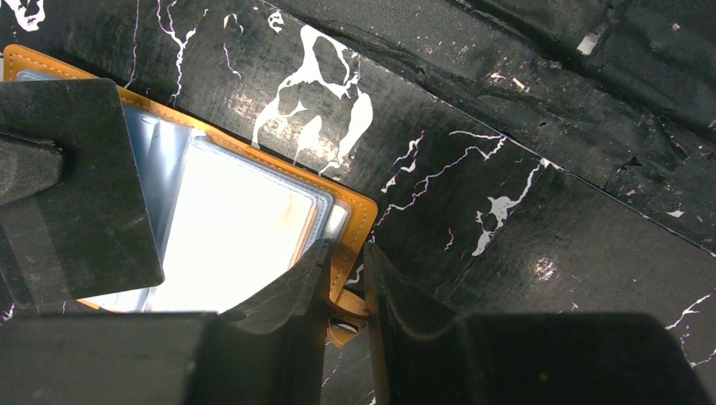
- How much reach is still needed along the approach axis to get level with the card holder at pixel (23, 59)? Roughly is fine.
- 59mm
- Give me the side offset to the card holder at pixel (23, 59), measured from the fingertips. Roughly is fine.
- left by 133mm
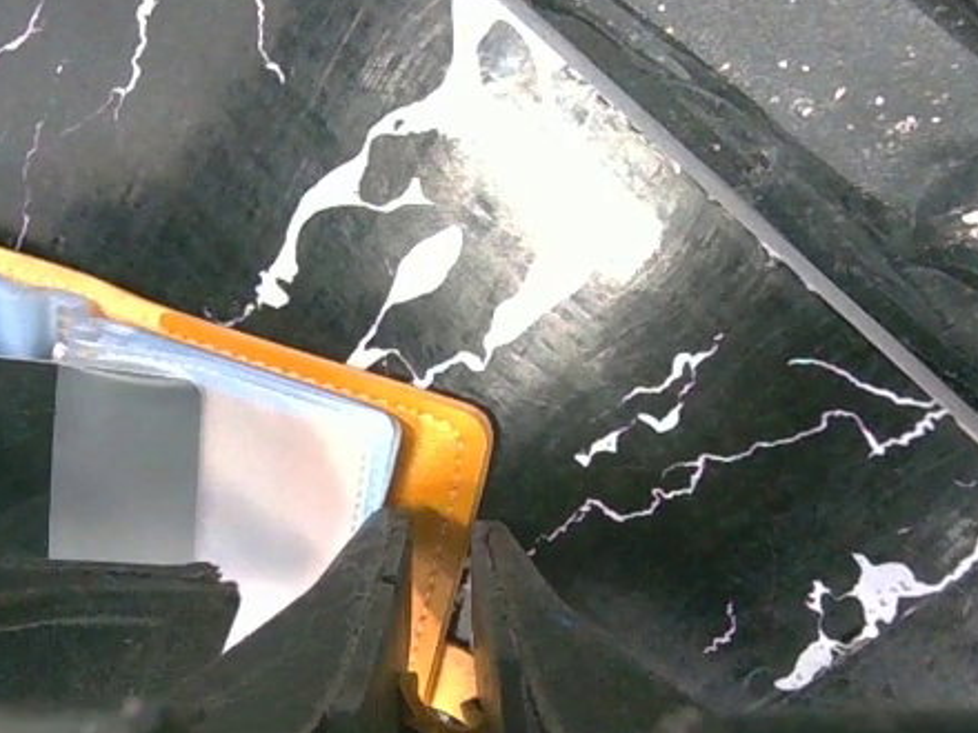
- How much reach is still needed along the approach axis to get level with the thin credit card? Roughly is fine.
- 12mm
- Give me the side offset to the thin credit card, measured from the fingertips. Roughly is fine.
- left by 66mm
